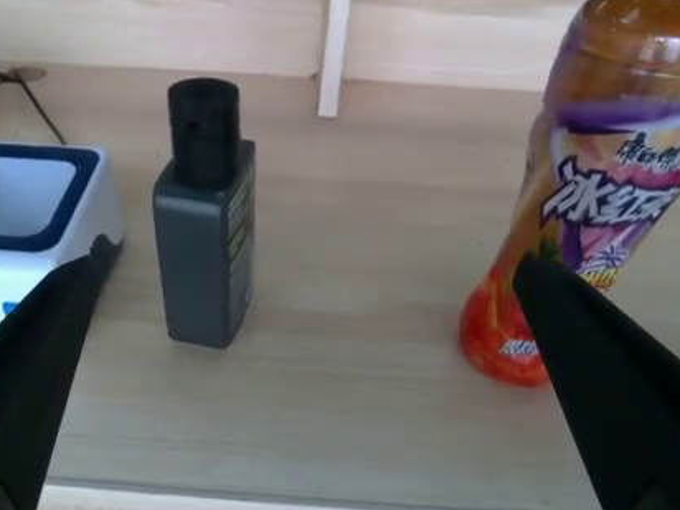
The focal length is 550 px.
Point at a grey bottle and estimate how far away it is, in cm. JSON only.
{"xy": [203, 228], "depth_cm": 25.4}
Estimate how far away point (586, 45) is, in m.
0.20
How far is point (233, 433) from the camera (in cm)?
27.7
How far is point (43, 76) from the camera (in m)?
0.60
